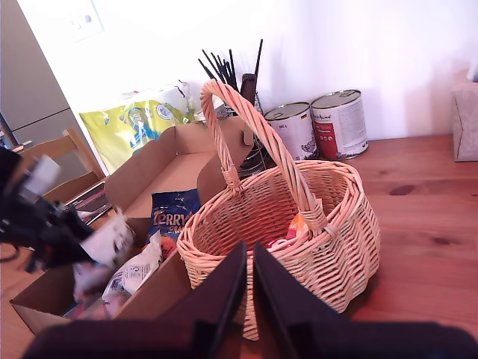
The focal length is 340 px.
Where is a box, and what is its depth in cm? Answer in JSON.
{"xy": [465, 90], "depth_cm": 49.6}
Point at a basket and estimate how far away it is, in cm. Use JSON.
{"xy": [332, 259], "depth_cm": 31.0}
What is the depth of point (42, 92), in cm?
121.5
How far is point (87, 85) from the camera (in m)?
1.002
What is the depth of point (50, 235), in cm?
43.5
